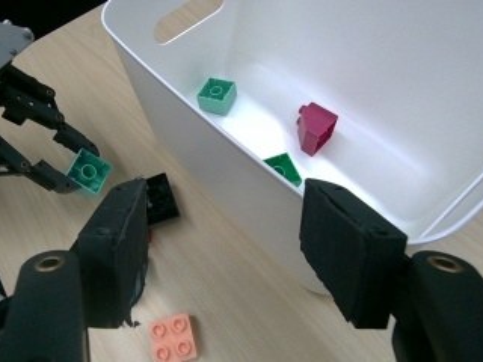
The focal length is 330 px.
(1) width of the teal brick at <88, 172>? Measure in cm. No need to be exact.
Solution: 3 centimeters
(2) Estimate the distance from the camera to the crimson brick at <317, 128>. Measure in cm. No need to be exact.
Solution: 30 centimeters
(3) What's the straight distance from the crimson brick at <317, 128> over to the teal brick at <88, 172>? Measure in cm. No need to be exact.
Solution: 21 centimeters
